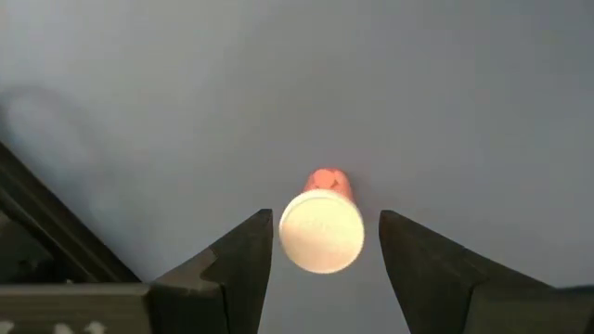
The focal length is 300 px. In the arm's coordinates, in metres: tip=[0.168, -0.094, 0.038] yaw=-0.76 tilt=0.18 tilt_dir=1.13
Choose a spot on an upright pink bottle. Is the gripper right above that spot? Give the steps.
Upright pink bottle: at (322, 225)
Spot straight below the gripper: (327, 222)
Offset right in the picture ≈ -0.002 m
Offset up in the picture ≈ 0.006 m
Picture right, in the arm's axes = (cos(yaw), sin(yaw)) = (cos(-0.76), sin(-0.76)) = (0.725, -0.689)
Picture up, in the arm's axes = (-sin(yaw), cos(yaw)) = (0.689, 0.725)
Move = offset right × picture right + offset up × picture up = -0.002 × (0.725, -0.689) + 0.006 × (0.689, 0.725) = (0.003, 0.006) m
Goal = tip + move = (0.168, -0.094) + (0.003, 0.006) = (0.171, -0.088) m
Length of the move = √(0.003² + 0.006²) = 0.007 m
Lined up (within 0.02 m)? 0.007 < 0.02, so yes
